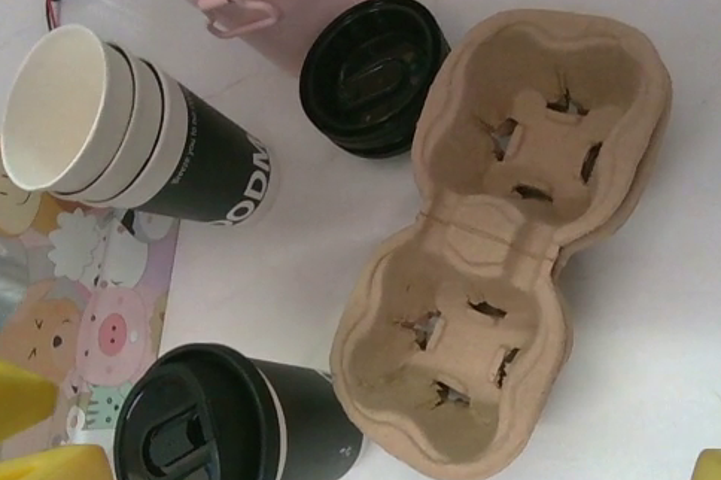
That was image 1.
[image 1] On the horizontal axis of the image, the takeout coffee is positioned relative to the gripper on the left.
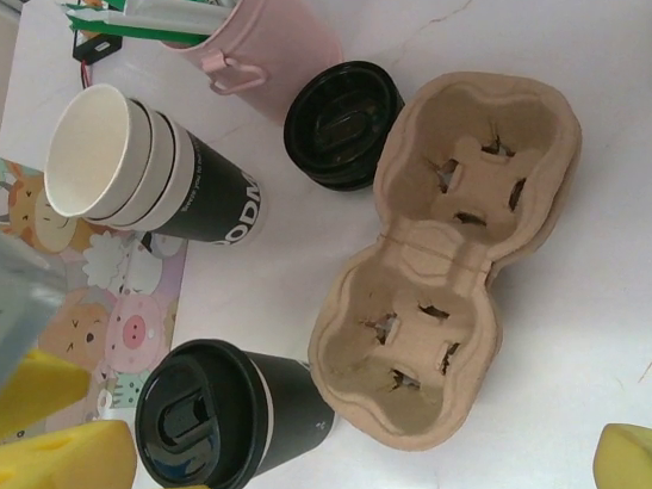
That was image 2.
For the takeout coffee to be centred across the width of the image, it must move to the right.
